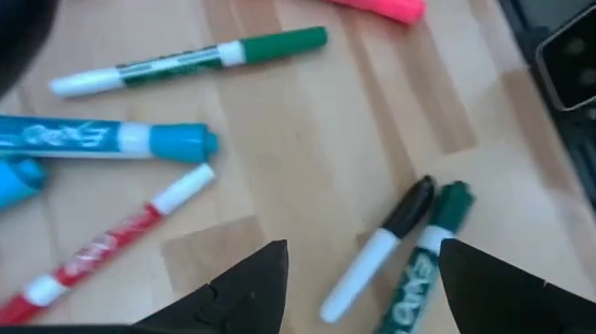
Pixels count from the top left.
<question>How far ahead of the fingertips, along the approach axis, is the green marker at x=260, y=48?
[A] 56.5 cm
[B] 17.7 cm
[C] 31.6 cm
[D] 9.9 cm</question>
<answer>D</answer>
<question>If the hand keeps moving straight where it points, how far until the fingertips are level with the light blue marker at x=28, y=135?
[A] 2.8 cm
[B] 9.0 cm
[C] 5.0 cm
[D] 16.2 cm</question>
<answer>C</answer>
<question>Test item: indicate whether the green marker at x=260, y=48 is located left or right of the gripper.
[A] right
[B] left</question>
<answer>B</answer>
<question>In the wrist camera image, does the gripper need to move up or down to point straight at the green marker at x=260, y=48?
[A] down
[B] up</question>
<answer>B</answer>
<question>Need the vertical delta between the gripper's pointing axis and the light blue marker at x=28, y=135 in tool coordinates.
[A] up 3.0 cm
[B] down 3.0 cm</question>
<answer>A</answer>
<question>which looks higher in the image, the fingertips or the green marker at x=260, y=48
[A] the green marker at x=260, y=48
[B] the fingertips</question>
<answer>A</answer>
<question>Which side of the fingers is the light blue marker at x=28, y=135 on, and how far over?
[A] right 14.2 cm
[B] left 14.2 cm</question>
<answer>B</answer>
